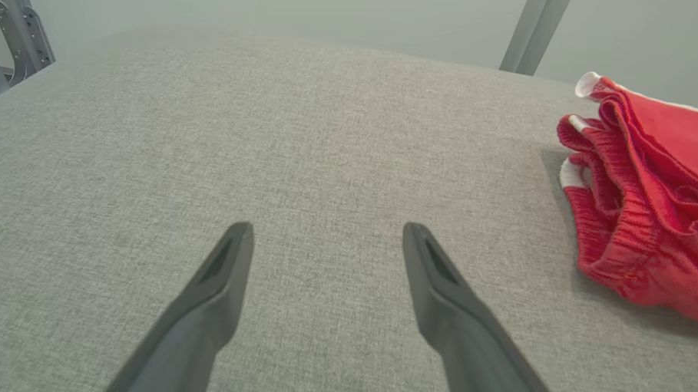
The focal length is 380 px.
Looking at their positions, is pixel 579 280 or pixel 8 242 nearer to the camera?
pixel 8 242

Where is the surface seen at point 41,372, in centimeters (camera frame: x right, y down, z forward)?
(-11.5, 6.6, 12.5)

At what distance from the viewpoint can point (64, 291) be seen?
14.7cm

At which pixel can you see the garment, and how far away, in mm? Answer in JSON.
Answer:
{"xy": [686, 202], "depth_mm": 166}

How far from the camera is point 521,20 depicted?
630mm

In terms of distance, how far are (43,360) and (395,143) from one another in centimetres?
21.6

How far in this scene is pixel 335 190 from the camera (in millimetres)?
211

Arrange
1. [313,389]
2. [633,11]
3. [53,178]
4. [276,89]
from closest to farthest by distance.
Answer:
[313,389]
[53,178]
[276,89]
[633,11]

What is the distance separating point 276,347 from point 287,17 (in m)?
0.622

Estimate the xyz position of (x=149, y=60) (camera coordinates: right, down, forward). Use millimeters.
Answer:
(-166, -113, 304)

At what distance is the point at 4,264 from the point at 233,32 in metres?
0.298

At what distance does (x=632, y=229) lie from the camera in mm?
166

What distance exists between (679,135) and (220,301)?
9.35 inches

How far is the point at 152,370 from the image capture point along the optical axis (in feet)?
0.202

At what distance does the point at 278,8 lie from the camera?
25.02 inches

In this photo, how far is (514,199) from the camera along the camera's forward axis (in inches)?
8.99

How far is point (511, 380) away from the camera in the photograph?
67 mm

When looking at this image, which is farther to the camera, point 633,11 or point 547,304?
point 633,11
